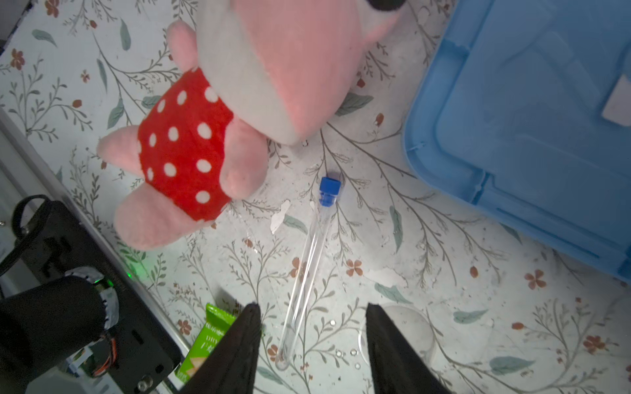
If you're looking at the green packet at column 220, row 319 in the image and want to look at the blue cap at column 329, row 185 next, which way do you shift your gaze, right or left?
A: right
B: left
A

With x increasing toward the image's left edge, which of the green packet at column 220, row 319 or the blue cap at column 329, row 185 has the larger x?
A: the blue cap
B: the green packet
B

